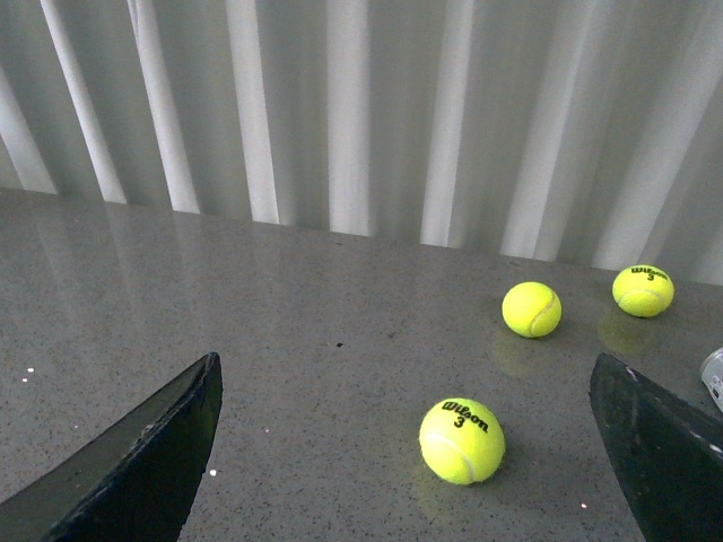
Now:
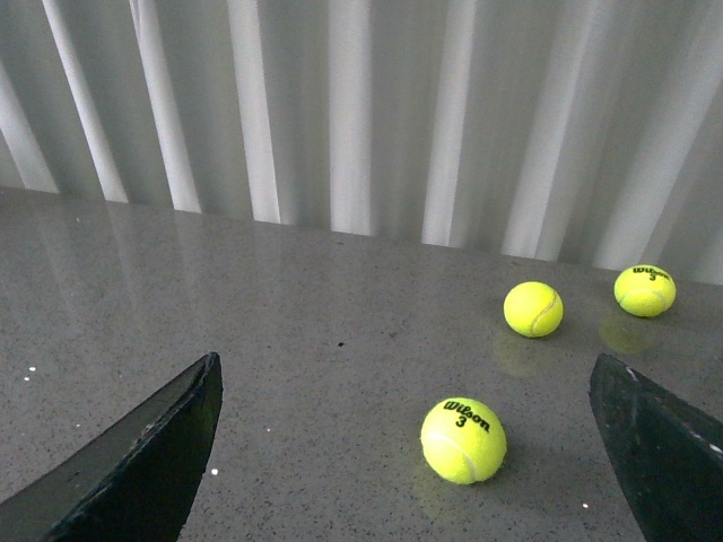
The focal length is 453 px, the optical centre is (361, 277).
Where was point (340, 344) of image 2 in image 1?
[339, 345]
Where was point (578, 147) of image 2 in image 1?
[577, 147]
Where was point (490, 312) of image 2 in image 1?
[489, 312]
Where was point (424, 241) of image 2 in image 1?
[422, 241]
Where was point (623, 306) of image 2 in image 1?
[621, 306]
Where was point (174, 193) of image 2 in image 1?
[173, 194]
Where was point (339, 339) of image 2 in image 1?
[337, 339]
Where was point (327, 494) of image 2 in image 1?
[325, 494]
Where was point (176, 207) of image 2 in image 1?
[175, 208]
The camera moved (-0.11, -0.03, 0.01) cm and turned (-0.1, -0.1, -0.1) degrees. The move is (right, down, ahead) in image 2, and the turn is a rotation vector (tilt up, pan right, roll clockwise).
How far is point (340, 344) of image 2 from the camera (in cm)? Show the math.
Same point in image 1: (339, 345)
Lens distortion: small
With the camera's turn undone = (339, 345) rotated by (0.1, 0.1, 0.1) degrees = (340, 344)
Shift in x = 340 - 340 = 0 px, too small to triangulate
Estimated depth ≈ 52.8 cm
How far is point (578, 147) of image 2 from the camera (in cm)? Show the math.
Same point in image 1: (577, 147)
Lens distortion: small
With the camera's turn undone = (577, 147) rotated by (0.1, 0.1, 0.1) degrees = (578, 146)
Shift in y = 146 - 147 = -1 px, too small to triangulate
Estimated depth ≈ 61.6 cm
